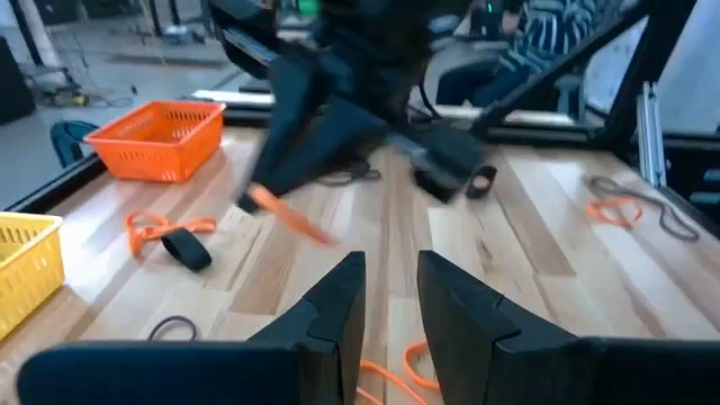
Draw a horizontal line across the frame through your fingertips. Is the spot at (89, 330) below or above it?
Below.
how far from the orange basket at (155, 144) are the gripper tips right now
403 mm.
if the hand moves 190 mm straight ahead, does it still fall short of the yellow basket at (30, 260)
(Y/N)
N.
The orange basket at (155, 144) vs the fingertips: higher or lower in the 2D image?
Higher.
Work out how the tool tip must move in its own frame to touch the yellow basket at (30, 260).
Left 250 mm, down 71 mm, forward 134 mm.
